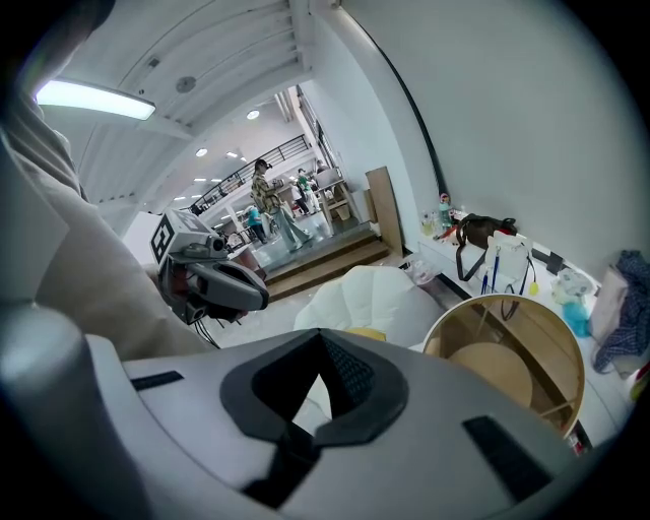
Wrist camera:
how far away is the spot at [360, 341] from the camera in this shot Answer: 8.1 cm
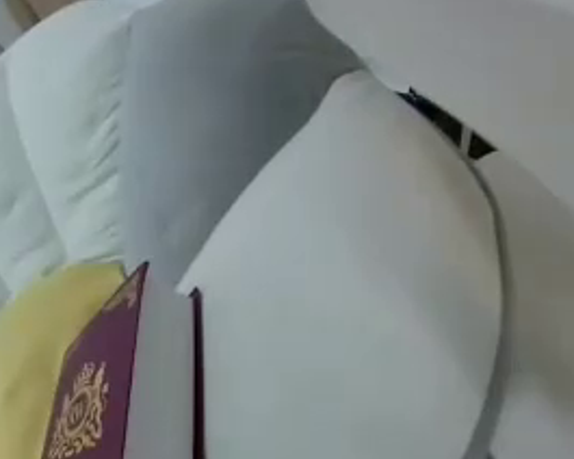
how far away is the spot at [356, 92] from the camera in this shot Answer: 22.6 cm
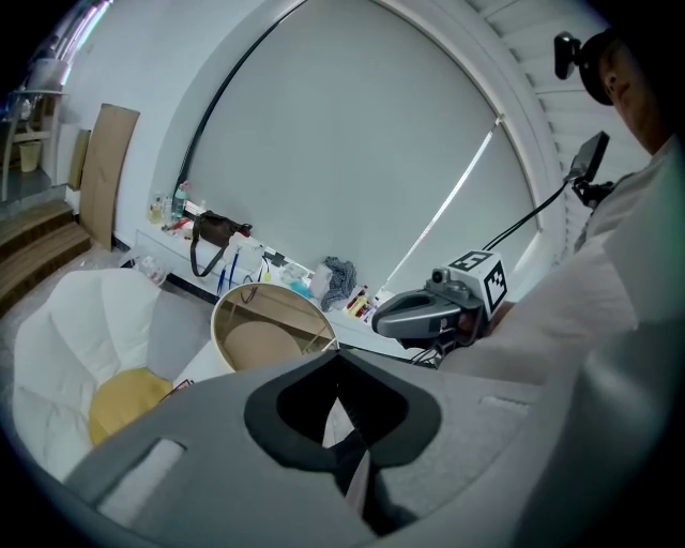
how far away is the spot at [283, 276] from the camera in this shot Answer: 106.4 cm
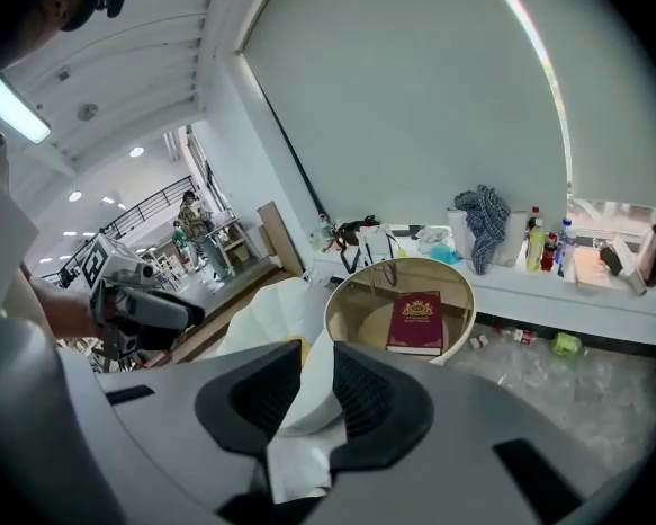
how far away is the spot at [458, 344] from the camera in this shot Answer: 39.6 cm
